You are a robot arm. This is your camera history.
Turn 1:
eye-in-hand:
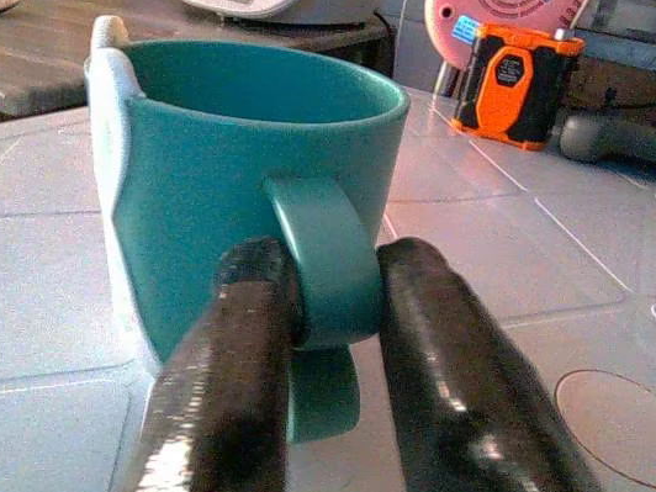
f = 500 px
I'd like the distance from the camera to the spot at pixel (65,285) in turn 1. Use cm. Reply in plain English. The camera sees the spot at pixel (65,285) in turn 1 at a depth of 17.9 centimetres.
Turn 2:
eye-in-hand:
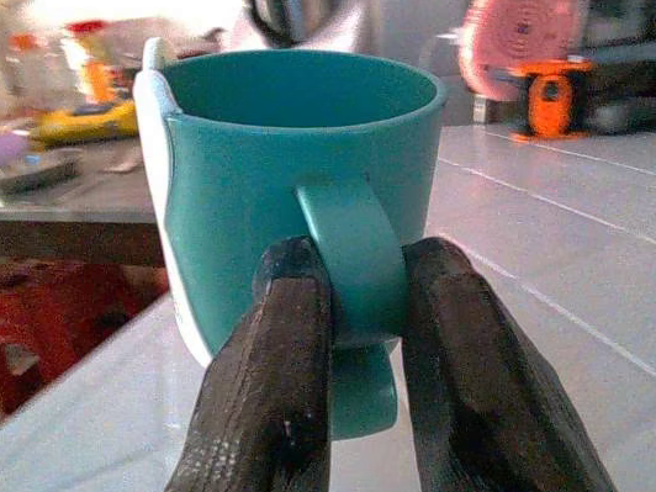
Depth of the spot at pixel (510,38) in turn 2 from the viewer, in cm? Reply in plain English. The spot at pixel (510,38) in turn 2 lies at roughly 59.3 centimetres from the camera.
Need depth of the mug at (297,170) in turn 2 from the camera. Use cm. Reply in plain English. Looking through the camera, the mug at (297,170) in turn 2 is about 10.0 centimetres away.
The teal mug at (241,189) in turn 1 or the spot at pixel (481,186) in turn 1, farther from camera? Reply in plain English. Checking the teal mug at (241,189) in turn 1 against the spot at pixel (481,186) in turn 1, the farther from the camera turns out to be the spot at pixel (481,186) in turn 1.
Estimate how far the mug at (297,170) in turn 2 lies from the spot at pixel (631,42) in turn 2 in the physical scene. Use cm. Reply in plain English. From the spot at pixel (631,42) in turn 2 to the mug at (297,170) in turn 2 it is 67.2 centimetres.
